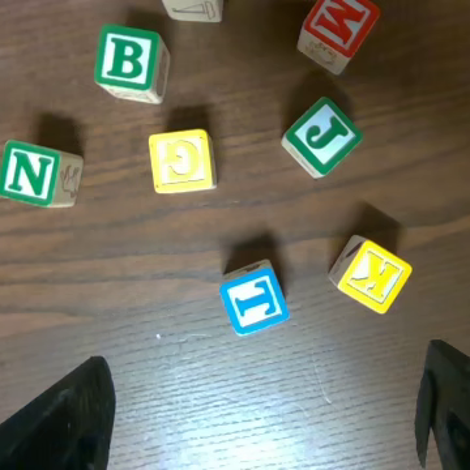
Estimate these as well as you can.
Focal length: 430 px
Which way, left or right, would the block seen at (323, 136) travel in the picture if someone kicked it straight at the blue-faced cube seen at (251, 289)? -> left
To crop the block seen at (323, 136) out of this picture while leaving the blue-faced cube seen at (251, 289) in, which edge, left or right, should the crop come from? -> right
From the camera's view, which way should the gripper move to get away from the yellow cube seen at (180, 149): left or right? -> right
